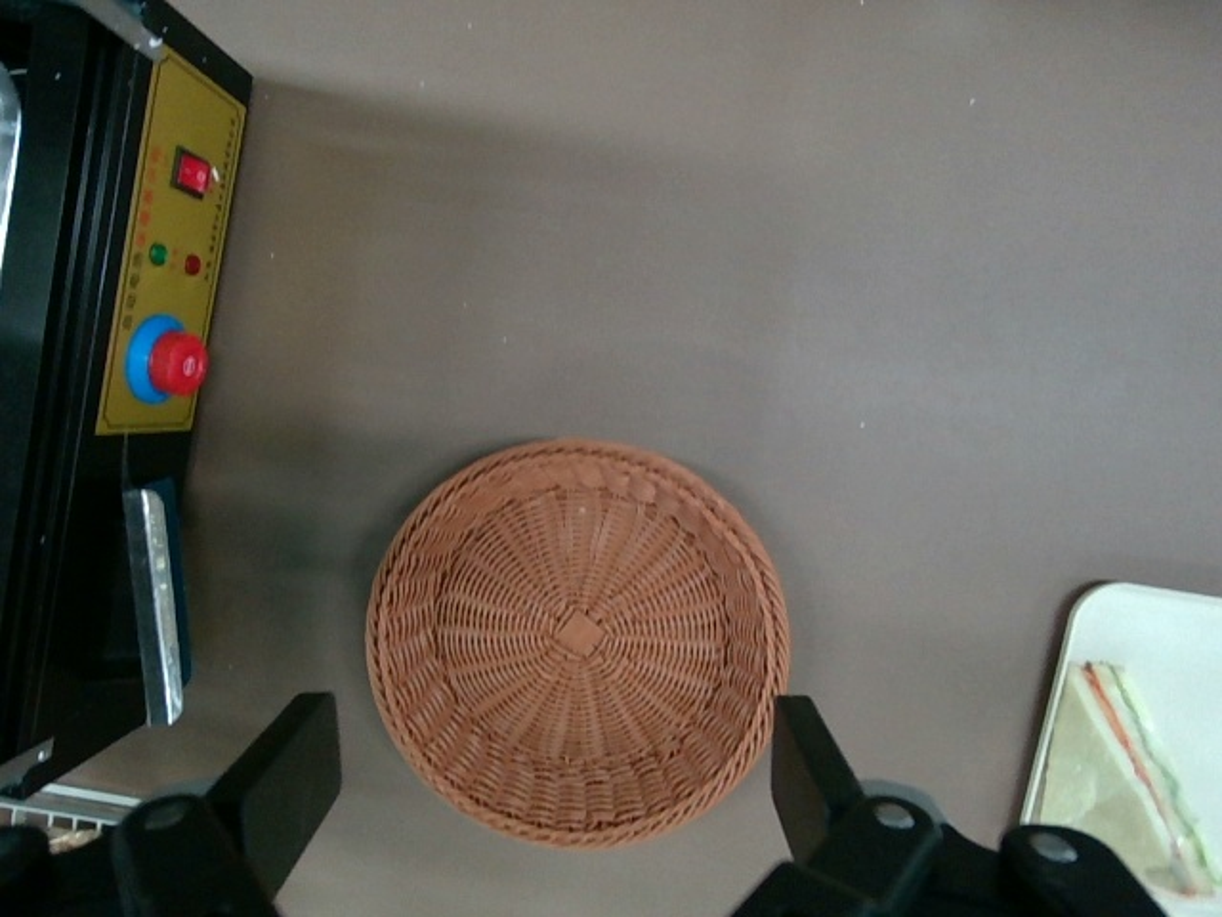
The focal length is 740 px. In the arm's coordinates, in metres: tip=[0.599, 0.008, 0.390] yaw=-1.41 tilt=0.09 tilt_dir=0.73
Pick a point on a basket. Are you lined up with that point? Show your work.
Basket: pixel (575, 574)
Spot straight below the gripper: (622, 496)
Gap right in the picture ≈ -0.035 m
Gap up in the picture ≈ -0.058 m
Picture right, in the arm's axes = (cos(yaw), sin(yaw)) = (cos(-1.41), sin(-1.41)) = (0.160, -0.987)
Picture up, in the arm's axes = (-sin(yaw), cos(yaw)) = (0.987, 0.160)
Move = gap right · picture right + gap up · picture up = -0.035 · (0.160, -0.987) + (-0.058) · (0.987, 0.160) = (-0.063, 0.025) m
Target = tip + move = (0.599, 0.008) + (-0.063, 0.025) = (0.536, 0.033) m
Distance to move = √((-0.063)² + 0.025²) = 0.068 m
Lined up (within 0.02 m)? 0.068 ≥ 0.02, so no
